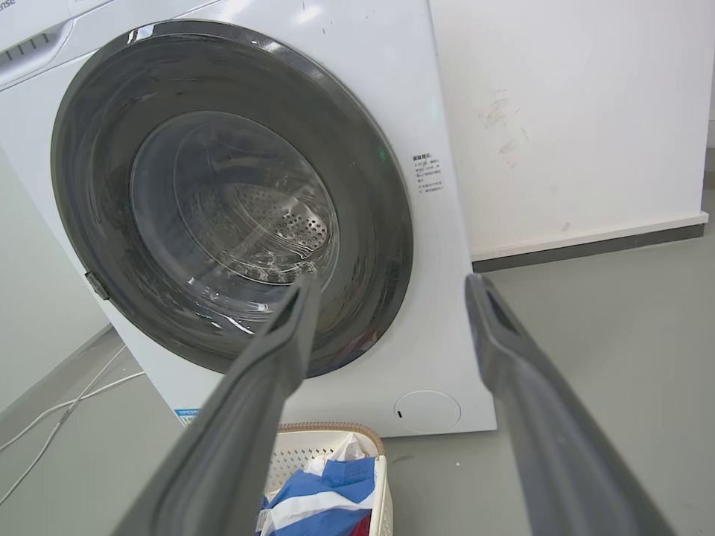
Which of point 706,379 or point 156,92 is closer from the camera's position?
point 156,92

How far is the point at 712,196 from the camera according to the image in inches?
43.43

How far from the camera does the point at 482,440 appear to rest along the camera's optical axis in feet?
2.123

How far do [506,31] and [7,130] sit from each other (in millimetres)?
964

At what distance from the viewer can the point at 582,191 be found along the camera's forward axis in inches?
37.93

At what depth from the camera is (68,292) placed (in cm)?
129.9

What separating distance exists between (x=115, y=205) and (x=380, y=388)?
0.477 meters

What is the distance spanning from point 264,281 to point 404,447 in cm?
40.0

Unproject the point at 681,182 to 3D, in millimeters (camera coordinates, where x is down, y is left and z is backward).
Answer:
(-230, -862, -896)

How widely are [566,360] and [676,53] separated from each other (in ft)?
2.490

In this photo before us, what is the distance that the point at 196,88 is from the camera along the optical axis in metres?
0.413

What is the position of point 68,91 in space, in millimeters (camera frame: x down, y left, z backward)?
(-203, 331, -432)

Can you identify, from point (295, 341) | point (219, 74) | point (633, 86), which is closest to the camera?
point (295, 341)

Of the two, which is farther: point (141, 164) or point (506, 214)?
point (506, 214)

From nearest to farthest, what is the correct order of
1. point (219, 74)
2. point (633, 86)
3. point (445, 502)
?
point (219, 74)
point (445, 502)
point (633, 86)

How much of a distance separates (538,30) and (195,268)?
909mm

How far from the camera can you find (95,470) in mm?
873

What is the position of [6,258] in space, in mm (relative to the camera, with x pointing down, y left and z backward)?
(-28, 1046, -1135)

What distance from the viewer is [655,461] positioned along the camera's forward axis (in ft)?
1.699

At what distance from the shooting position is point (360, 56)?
1.258 ft

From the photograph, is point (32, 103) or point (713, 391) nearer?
point (32, 103)

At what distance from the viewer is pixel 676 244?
0.953m

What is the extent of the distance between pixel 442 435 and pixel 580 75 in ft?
2.906
